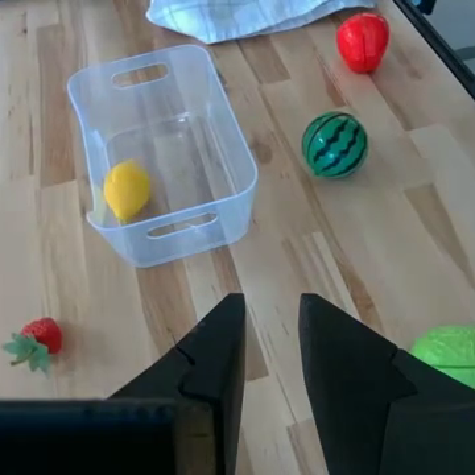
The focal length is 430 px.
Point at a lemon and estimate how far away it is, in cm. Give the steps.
Position in the image: (124, 186)
Edges: (112, 167), (142, 209)
Apparent size = sqrt((142 - 112)^2 + (209 - 167)^2) = 52 px
Actual size: about 4.7 cm
Depth = focal length * actual size / apparent size = 430 * 4.7 / 52 = 38.9 cm
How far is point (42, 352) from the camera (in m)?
0.33
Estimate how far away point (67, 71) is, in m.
0.54
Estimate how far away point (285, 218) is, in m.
0.41
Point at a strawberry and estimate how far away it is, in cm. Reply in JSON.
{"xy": [36, 343], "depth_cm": 33.1}
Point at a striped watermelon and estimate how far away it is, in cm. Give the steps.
Position in the image: (335, 136)
Edges: (302, 145), (367, 145)
Apparent size = 367 - 302 = 65 px
Actual size: about 6.0 cm
Depth = focal length * actual size / apparent size = 430 * 6.0 / 65 = 39.7 cm
